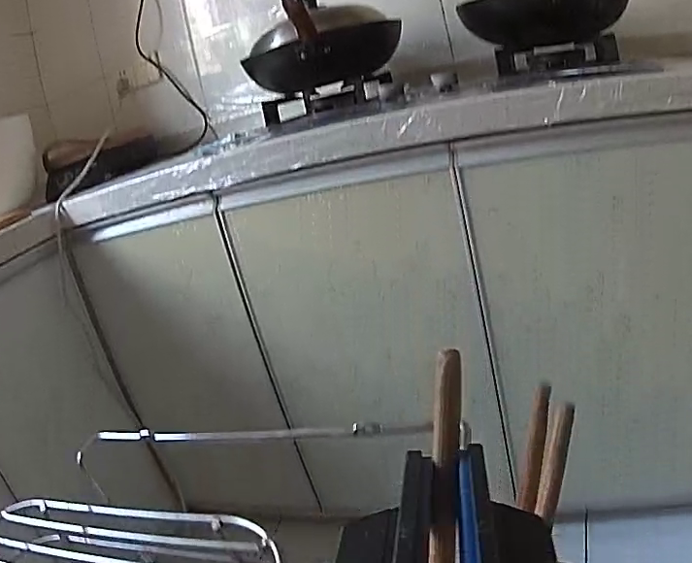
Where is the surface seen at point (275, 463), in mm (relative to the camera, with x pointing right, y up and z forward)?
(-145, -352, 1132)

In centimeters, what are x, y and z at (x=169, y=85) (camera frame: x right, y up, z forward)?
(-49.0, 52.5, 151.5)

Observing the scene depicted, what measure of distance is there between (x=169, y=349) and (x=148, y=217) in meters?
0.257

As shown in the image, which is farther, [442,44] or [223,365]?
[442,44]

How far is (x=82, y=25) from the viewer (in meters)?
1.536

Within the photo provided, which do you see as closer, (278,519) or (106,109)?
(278,519)

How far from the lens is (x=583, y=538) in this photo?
940 mm

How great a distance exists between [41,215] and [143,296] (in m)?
0.254

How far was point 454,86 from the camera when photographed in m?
0.932

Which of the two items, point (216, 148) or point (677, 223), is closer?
point (677, 223)

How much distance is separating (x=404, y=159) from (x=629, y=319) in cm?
39.7

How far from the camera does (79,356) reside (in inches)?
43.00

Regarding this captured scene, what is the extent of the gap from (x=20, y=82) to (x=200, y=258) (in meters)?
1.126

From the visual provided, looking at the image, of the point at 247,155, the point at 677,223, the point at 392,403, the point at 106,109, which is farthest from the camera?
the point at 106,109

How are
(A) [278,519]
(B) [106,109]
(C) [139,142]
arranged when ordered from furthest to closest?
1. (B) [106,109]
2. (C) [139,142]
3. (A) [278,519]

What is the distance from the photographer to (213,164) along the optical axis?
91.3 cm

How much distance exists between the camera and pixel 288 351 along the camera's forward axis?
100.9cm

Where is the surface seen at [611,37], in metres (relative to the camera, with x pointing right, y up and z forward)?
(0.416, 0.405, 0.844)

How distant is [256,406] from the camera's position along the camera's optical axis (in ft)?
3.553

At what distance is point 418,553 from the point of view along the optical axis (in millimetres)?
88

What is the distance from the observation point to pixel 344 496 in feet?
3.647

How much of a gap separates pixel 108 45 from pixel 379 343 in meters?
1.228

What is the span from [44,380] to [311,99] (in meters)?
0.731
